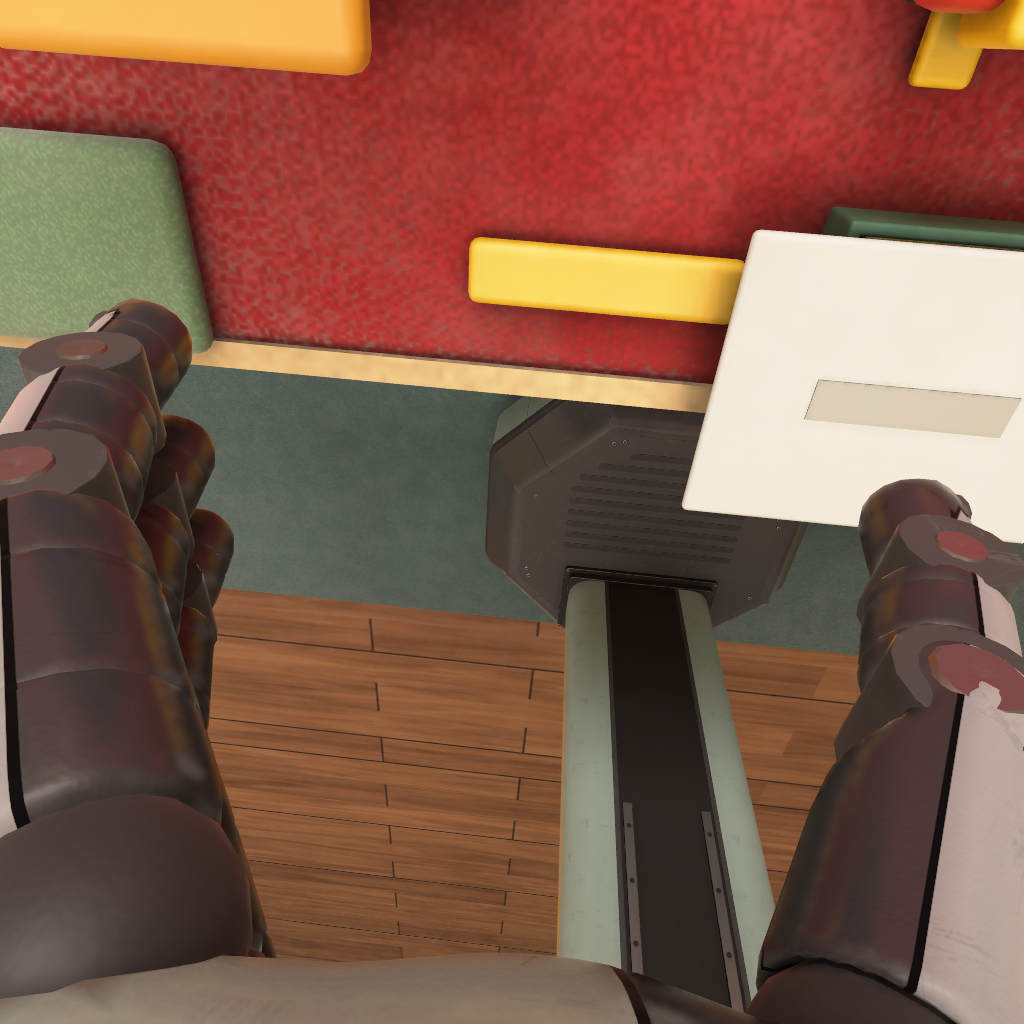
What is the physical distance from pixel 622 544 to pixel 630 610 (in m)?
0.106

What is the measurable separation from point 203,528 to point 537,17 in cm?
24.7

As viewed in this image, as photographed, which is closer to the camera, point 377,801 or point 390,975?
point 390,975

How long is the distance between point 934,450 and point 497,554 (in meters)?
0.864

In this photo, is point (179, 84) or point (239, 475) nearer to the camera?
point (179, 84)

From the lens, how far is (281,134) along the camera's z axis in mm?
294

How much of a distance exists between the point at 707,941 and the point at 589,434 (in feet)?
2.042

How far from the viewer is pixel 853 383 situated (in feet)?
0.972

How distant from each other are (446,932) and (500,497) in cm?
229.8

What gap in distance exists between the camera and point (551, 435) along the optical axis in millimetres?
994

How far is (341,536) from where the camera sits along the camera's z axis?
1.431m

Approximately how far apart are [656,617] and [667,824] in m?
0.335

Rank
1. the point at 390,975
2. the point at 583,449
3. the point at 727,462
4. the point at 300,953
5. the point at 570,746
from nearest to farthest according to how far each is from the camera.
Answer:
the point at 390,975, the point at 727,462, the point at 570,746, the point at 583,449, the point at 300,953

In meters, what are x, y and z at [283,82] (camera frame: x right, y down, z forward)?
(-0.098, -0.185, 0.282)

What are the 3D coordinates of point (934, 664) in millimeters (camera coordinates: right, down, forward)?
(55, 20, 85)

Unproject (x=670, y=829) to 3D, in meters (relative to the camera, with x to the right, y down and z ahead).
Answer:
(0.179, 0.360, 0.743)

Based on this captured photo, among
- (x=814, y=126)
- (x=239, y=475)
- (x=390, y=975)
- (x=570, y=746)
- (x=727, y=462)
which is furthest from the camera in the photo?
(x=239, y=475)

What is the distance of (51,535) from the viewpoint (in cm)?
6.1

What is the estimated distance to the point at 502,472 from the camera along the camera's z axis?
41.03 inches

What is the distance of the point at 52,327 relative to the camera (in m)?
0.339

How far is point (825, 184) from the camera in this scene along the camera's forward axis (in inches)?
11.31

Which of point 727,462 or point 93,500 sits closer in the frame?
point 93,500

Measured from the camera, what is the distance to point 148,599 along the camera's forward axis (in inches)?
2.44
